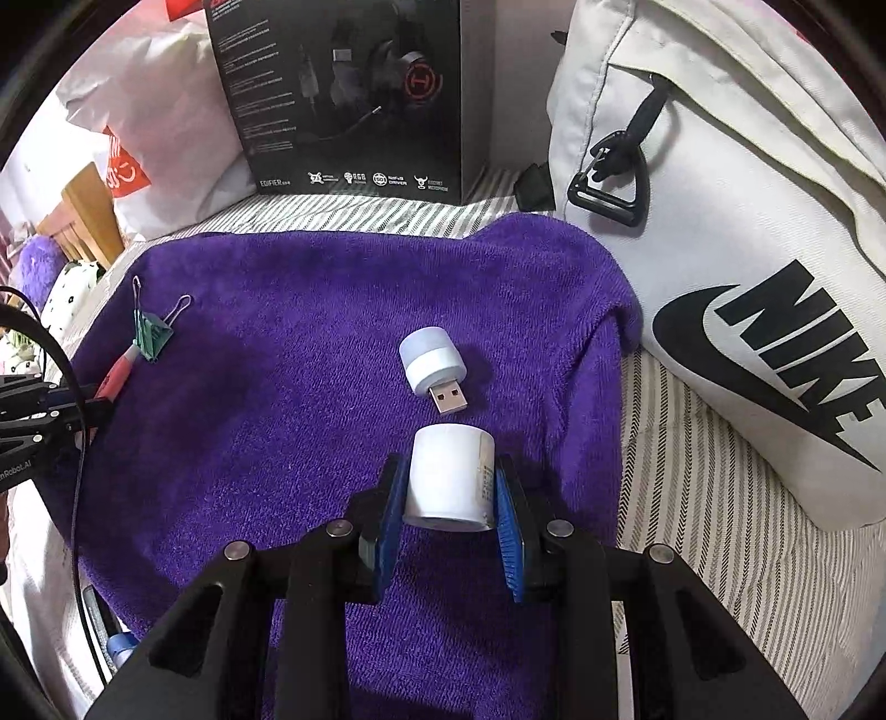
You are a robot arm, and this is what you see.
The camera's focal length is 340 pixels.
| width of the white charger located at (x=435, y=368) | 0.9 in |
| object length the white charger located at (x=435, y=368) | 1.4 in |
| the white charger located at (x=435, y=368) observed depth | 5.0 in |
